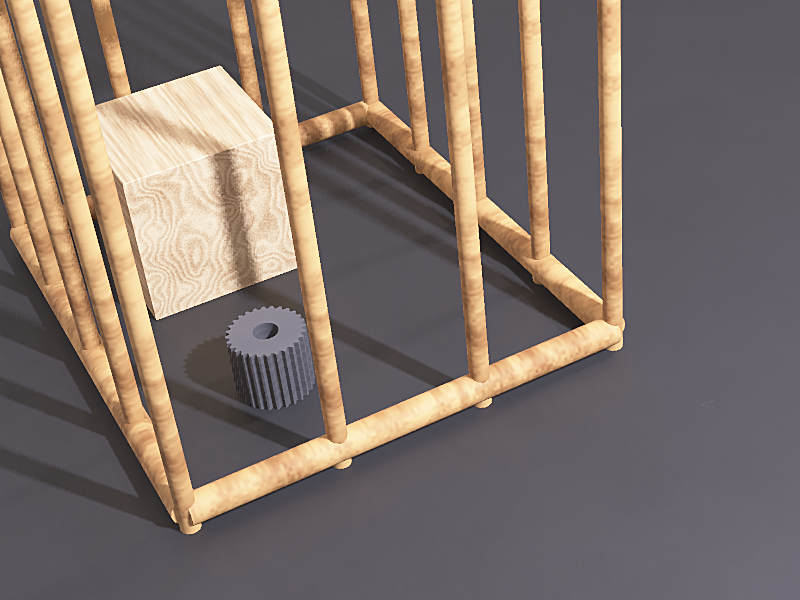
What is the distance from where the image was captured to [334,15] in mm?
723

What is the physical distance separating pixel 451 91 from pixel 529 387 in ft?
0.394

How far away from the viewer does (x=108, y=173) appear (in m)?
0.376

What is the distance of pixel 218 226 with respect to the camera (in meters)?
0.532

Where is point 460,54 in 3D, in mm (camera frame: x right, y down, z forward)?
(17, -68, 408)

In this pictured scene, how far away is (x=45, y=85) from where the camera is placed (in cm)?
40.5

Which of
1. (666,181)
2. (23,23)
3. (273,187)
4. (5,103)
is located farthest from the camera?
(666,181)

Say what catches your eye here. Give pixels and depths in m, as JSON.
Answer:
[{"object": "block", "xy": [197, 189], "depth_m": 0.519}]

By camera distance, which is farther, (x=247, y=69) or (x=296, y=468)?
(x=247, y=69)

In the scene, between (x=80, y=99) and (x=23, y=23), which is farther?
(x=23, y=23)

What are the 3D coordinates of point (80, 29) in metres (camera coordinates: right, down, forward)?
(-0.159, -0.135, 0.738)

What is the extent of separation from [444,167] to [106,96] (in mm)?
186

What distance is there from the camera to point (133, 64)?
70.3 centimetres

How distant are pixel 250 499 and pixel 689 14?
353mm

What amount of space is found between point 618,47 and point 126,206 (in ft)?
0.597

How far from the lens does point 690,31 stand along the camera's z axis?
67.6 cm

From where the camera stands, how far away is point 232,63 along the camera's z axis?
694 millimetres

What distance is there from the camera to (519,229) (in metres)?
0.545
